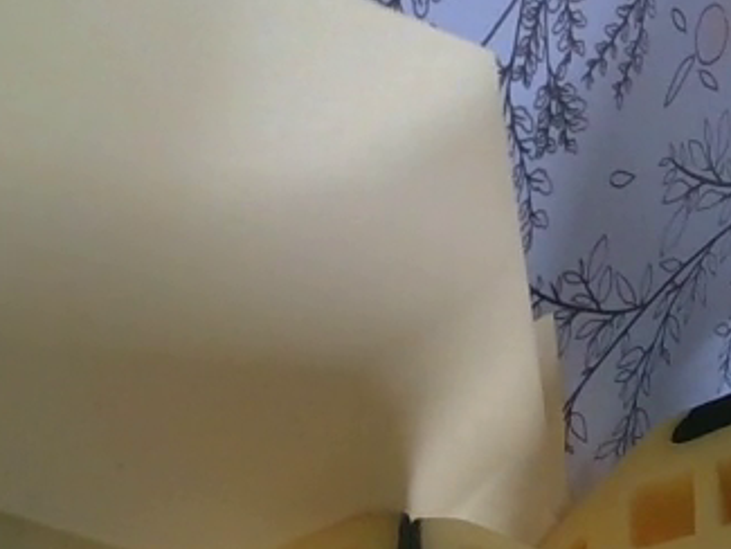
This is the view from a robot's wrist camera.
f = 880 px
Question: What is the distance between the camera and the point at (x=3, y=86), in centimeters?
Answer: 6.3 centimeters

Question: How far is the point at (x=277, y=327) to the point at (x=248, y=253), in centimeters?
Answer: 0.9 centimeters

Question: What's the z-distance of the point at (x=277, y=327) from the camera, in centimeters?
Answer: 8.4 centimeters

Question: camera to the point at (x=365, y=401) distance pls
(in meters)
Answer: 0.094 meters

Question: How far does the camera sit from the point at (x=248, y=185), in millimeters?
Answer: 77 millimeters

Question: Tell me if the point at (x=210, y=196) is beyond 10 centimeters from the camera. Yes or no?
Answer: no

